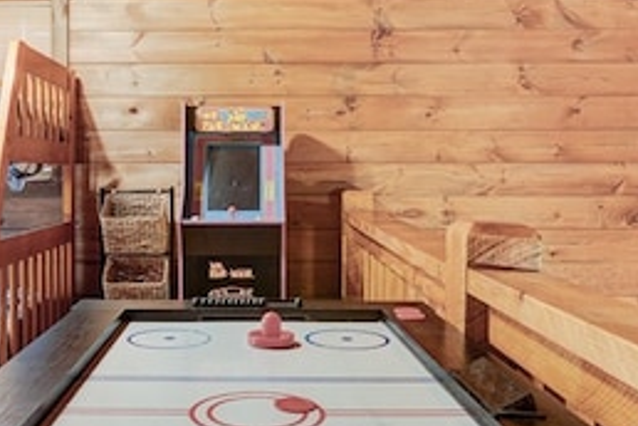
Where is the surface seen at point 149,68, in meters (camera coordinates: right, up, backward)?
(-0.76, 0.65, -3.39)

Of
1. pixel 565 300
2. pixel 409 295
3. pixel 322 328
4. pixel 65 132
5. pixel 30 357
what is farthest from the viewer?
pixel 65 132

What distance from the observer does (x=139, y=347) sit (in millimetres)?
1329

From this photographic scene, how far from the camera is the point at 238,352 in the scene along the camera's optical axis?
4.30 feet

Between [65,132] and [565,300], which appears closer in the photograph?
[565,300]

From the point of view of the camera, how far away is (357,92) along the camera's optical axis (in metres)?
3.47

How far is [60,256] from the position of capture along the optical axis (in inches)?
129

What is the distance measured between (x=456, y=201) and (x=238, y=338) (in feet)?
7.38

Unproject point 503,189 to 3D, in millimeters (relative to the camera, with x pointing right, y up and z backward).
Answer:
(799, 120, -3554)

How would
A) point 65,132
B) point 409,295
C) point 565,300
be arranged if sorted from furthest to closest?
1. point 65,132
2. point 409,295
3. point 565,300

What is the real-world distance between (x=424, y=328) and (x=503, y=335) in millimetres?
155

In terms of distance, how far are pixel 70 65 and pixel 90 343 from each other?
2.35 m

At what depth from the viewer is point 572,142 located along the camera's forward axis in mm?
3564

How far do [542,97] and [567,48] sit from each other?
0.25 m

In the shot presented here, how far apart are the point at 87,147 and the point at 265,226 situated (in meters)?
0.96

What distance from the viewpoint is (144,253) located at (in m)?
3.21

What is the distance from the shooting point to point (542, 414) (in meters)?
0.98

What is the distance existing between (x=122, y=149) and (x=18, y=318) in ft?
3.31

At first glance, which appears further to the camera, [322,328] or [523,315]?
[322,328]

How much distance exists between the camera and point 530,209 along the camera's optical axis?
357cm

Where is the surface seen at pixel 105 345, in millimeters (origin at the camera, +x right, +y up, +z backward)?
(-359, -215, -1314)

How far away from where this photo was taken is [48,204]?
3445 millimetres

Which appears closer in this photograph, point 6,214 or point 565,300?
point 565,300
